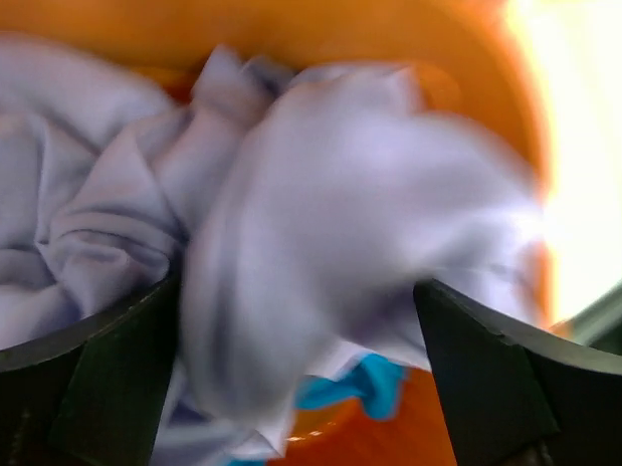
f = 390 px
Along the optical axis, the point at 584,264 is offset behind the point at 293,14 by two hundred fifty-three millimetres.
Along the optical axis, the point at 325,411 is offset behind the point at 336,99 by one hundred fifty-one millimetres.
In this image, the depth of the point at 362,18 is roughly one hundred seventy millimetres.
